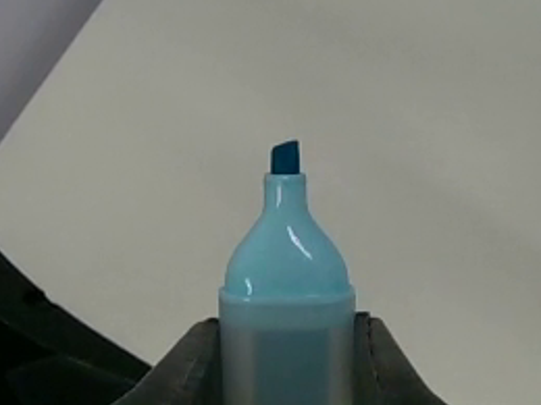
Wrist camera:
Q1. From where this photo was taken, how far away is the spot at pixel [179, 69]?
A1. The spot at pixel [179, 69] sits 0.528 m from the camera.

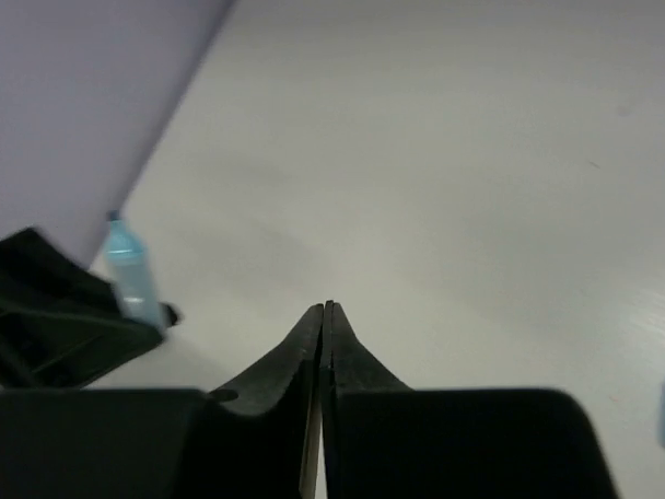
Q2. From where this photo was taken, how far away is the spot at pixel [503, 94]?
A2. The spot at pixel [503, 94] sits 0.408 m from the camera.

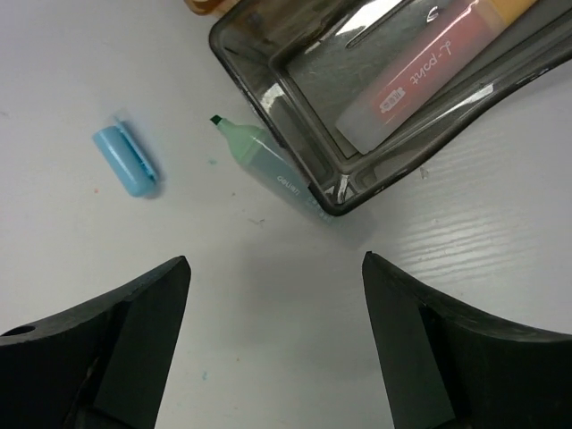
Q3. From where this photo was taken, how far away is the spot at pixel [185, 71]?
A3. The spot at pixel [185, 71] sits 0.192 m from the camera.

